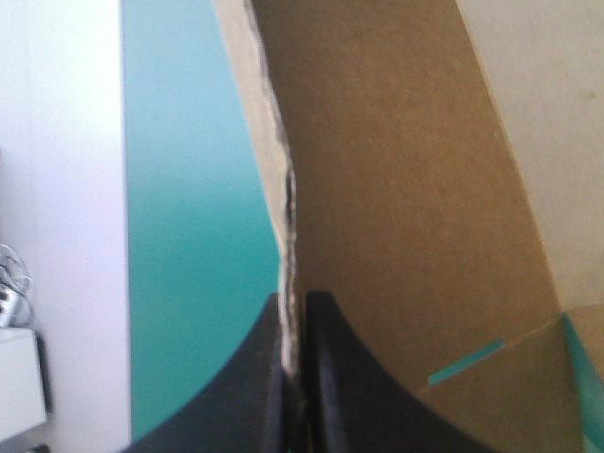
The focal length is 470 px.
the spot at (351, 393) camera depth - 0.075 m
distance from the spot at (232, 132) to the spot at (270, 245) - 0.106 m
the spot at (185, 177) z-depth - 0.458 m
